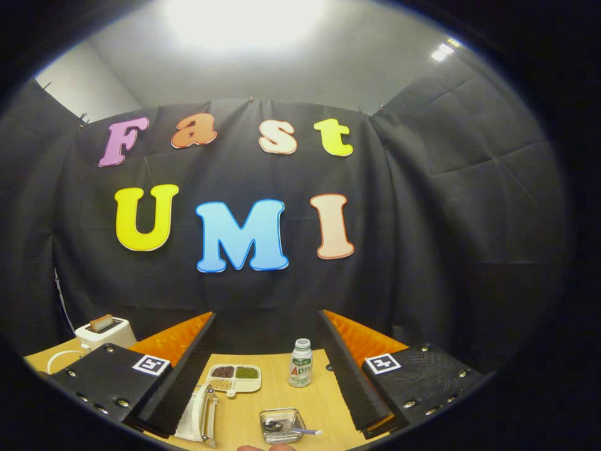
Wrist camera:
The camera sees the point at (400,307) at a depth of 76.5 centimetres.
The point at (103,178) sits 58.0 centimetres from the camera.
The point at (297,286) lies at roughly 75.0 centimetres from the camera.
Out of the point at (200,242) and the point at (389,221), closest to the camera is the point at (200,242).
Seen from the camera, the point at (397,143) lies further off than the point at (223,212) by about 16.6 centimetres.
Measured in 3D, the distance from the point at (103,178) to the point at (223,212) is 64.1 centimetres.
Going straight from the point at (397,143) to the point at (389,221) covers 46.4 centimetres.
